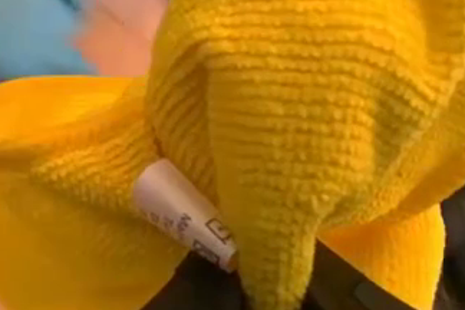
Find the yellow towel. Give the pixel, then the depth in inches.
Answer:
x=274, y=267, 3 inches
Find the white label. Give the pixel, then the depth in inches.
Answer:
x=178, y=214, 3 inches
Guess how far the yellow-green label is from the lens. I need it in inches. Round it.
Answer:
I can't tell, because I don't see any yellow-green label.
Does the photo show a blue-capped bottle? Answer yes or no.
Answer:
No.
